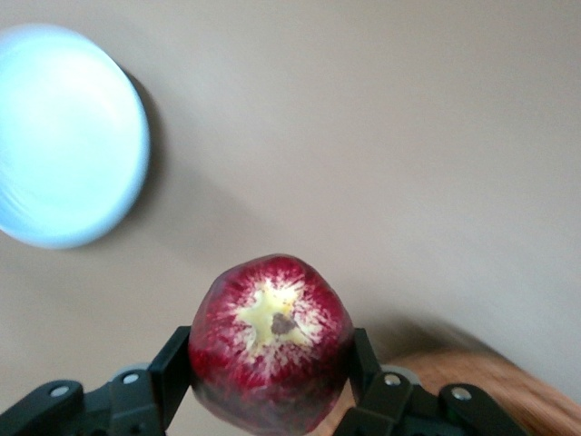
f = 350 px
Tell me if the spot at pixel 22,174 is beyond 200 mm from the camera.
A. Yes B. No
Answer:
A
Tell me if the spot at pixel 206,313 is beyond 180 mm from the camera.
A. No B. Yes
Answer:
A
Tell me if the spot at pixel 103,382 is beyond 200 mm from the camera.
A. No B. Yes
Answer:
B
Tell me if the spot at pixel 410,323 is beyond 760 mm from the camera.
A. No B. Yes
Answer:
A
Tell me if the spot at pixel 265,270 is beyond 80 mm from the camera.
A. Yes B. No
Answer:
A
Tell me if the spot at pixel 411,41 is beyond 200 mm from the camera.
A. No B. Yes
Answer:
B
